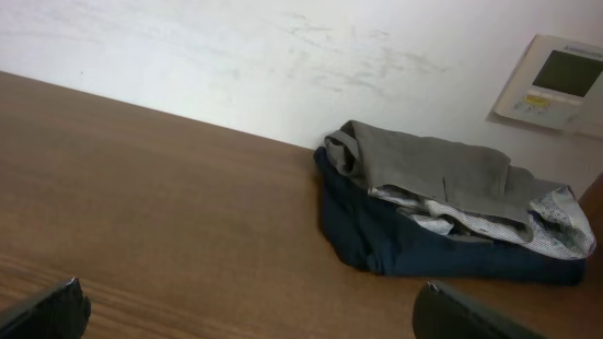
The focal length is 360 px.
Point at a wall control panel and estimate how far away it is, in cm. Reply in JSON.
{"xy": [556, 78], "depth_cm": 51.7}
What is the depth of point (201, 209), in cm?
41.3
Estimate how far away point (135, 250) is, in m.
0.334
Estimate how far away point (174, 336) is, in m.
0.268
